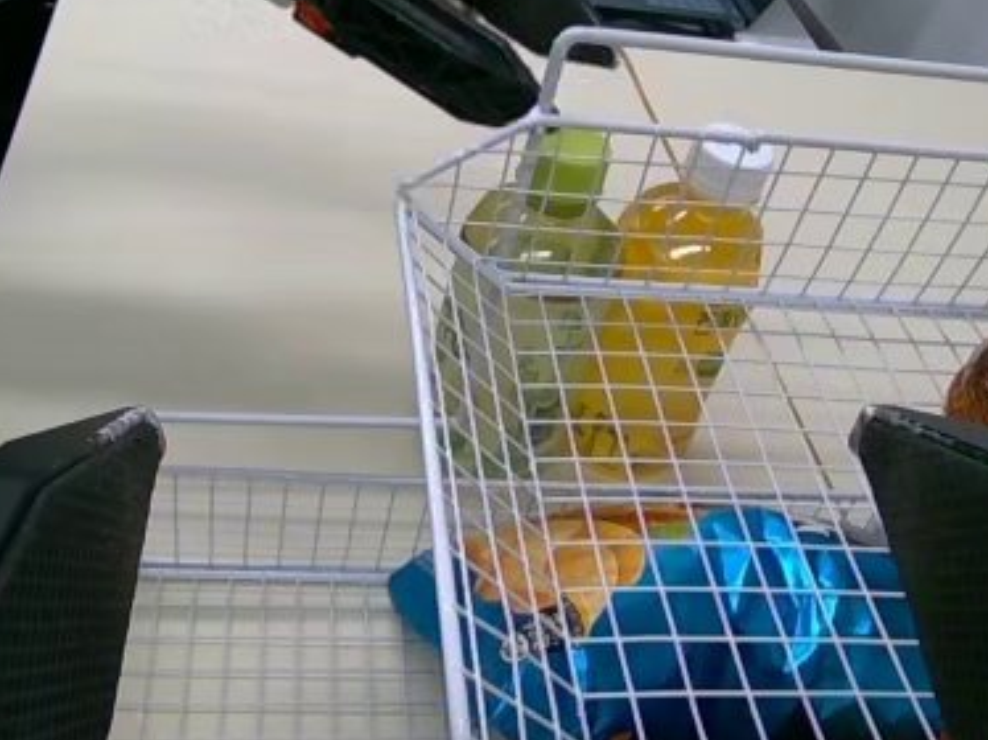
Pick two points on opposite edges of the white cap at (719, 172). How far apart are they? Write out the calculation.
Real size ≈ 2.8 cm
Edges: (685, 170), (769, 177)
Size in pixels = √((769 - 685)² + (177 - 170)²) = 84 px
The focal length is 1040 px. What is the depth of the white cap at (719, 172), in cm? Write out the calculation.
Distance from the camera = focal length · real size / size in pixels = 1040 · 2.8 / 84 = 34.7 cm
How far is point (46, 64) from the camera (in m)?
0.596
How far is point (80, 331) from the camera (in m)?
0.443
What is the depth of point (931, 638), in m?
0.092
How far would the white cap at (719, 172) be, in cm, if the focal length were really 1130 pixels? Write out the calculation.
Distance from the camera = focal length · real size / size in pixels = 1130 · 2.8 / 84 = 37.7 cm
